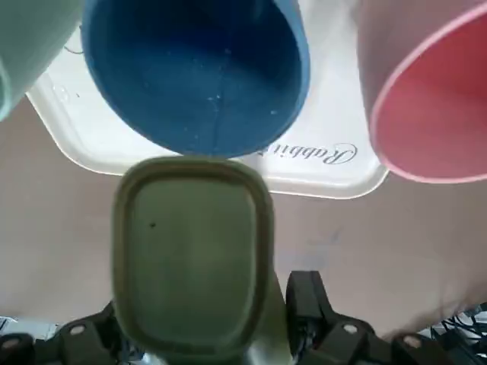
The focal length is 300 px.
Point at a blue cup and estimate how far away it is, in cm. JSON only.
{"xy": [194, 84], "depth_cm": 15.3}
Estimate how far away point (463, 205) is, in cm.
30.3
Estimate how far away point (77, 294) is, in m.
0.684
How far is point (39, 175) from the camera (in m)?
0.336
